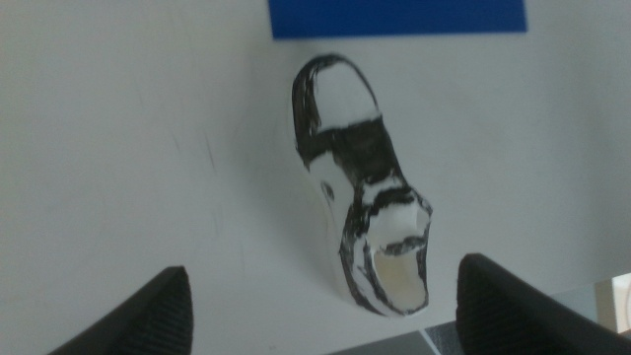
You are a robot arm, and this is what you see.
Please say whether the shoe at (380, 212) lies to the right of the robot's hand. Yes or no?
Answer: Yes.
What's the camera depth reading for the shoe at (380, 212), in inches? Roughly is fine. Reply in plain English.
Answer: The image puts the shoe at (380, 212) at a depth of 9 inches.
